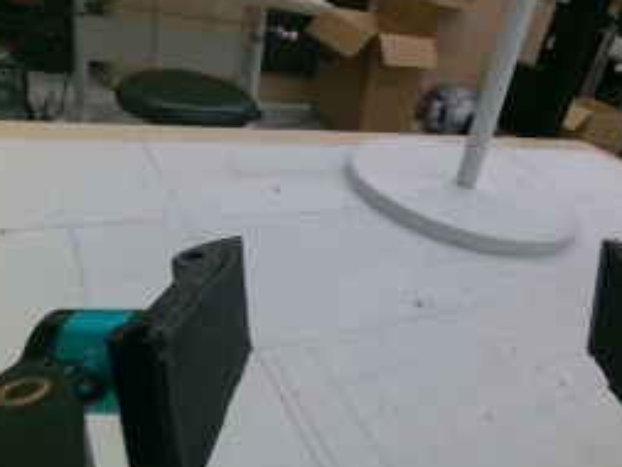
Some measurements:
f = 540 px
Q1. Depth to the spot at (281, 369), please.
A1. 24.6 cm

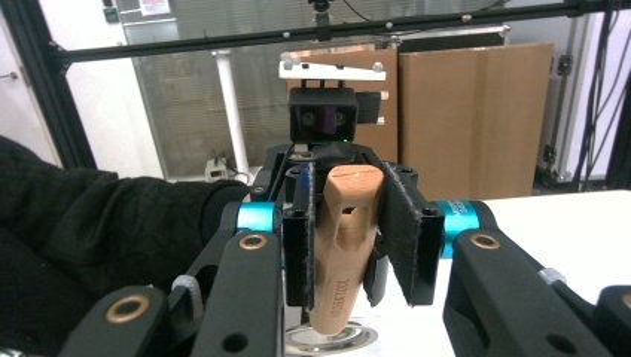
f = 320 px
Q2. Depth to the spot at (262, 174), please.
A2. 19.5 cm

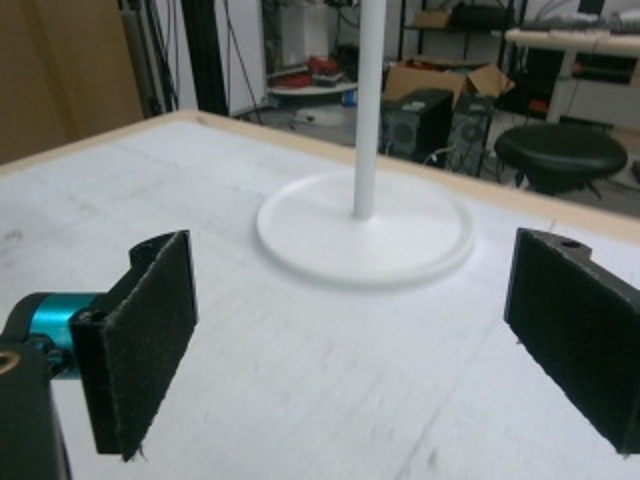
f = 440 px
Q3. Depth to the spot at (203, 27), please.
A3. 141.6 cm

